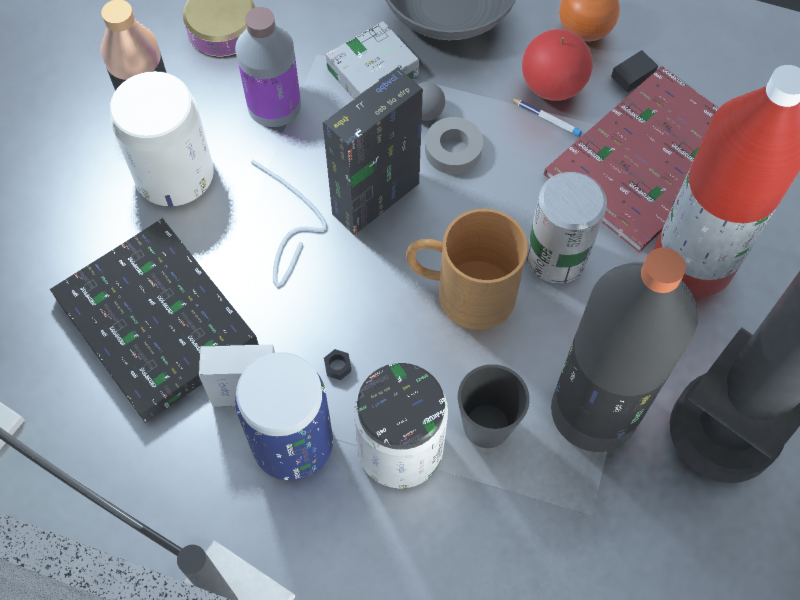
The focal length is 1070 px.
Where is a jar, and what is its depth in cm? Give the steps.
Location: (285, 415)
Opposite edges: (243, 430), (327, 402)
Span in the image = sqrt((327 - 243)^2 + (430 - 402)^2) = 89 px
Physical span: about 7.6 cm
Distance from the camera = focal length * physical span / span in the image = 1070 * 7.6 / 89 = 91.4 cm
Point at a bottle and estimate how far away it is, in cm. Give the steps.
Location: (624, 351)
Opposite edges: (579, 325), (671, 371)
Span in the image = sqrt((671 - 579)^2 + (371 - 325)^2) = 103 px
Physical span: about 8.3 cm
Distance from the camera = focal length * physical span / span in the image = 1070 * 8.3 / 103 = 86.2 cm
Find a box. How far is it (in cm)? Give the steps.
Location: (151, 317)
Opposite edges: (98, 356), (208, 277)
Span in the image = sqrt((208 - 98)^2 + (356 - 277)^2) = 135 px
Physical span: about 13.6 cm
Distance from the camera = focal length * physical span / span in the image = 1070 * 13.6 / 135 = 107.8 cm
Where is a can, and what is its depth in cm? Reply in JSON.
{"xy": [215, 24], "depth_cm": 124.1}
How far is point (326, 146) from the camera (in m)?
1.048
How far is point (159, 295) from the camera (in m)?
1.098
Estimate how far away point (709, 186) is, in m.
0.967
